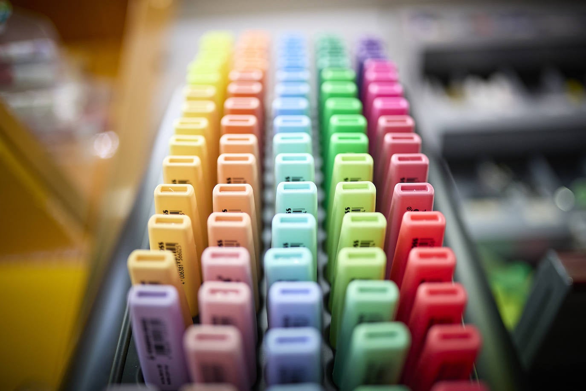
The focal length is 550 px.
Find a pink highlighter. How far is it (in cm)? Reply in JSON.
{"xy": [231, 313], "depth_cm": 24.6}
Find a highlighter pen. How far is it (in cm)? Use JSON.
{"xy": [180, 248], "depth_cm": 27.8}
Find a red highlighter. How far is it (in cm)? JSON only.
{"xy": [430, 315], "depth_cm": 25.0}
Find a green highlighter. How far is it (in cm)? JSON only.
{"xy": [363, 311], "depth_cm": 24.7}
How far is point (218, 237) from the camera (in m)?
0.276
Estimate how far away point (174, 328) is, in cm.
25.2
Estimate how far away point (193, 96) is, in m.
0.366
